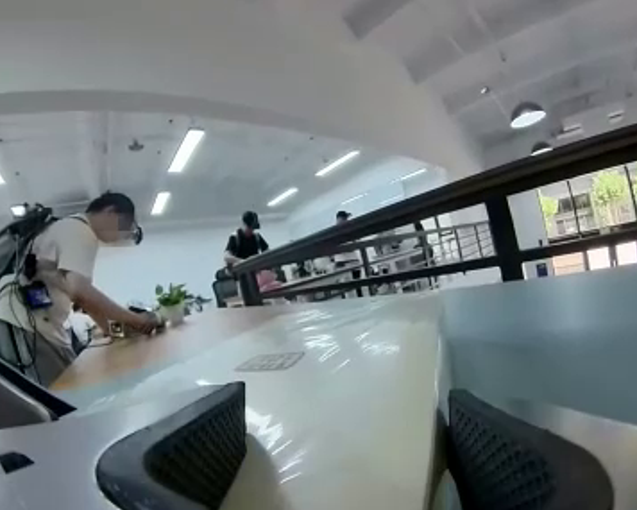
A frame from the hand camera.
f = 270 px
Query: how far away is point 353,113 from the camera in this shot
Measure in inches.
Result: 102.5 in.
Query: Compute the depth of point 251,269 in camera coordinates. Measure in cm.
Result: 154.9 cm.
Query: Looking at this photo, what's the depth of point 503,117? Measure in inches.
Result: 155.6 in.
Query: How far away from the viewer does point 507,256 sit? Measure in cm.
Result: 60.3 cm.
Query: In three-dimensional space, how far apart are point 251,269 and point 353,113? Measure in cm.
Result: 200.5 cm.
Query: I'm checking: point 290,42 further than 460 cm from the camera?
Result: Nope.
